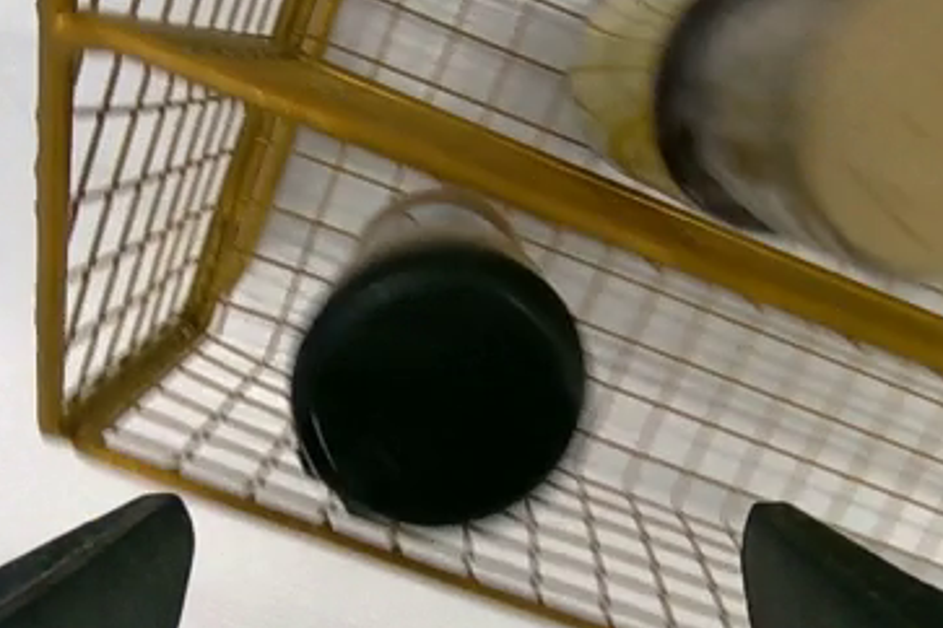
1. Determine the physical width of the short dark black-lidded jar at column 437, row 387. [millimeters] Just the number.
37
